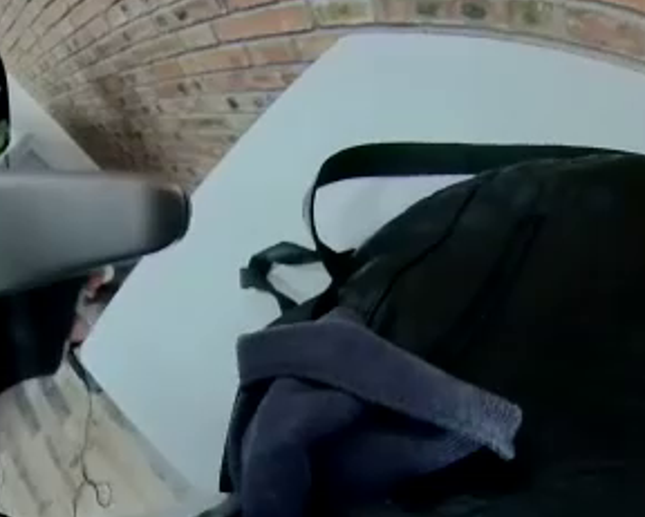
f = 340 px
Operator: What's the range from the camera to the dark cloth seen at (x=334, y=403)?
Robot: 9.8 cm.
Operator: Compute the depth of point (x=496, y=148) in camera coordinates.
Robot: 28.1 cm.
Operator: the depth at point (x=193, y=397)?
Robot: 23.1 cm.
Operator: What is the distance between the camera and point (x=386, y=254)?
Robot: 21.0 cm.
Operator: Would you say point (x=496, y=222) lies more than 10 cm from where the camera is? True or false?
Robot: True.
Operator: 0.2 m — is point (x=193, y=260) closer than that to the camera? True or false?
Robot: False.
